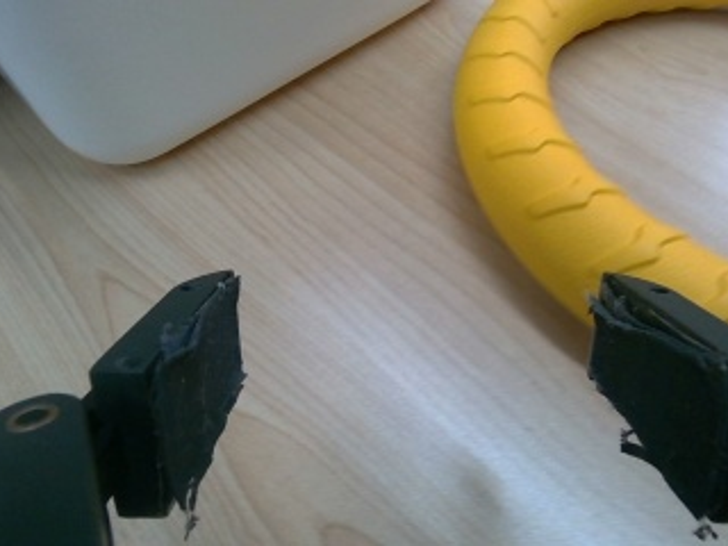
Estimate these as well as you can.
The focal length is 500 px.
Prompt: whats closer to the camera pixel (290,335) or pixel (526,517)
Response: Pixel (526,517)

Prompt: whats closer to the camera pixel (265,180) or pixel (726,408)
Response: Pixel (726,408)

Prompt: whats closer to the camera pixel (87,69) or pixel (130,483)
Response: Pixel (130,483)

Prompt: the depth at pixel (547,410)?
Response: Approximately 0.163 metres

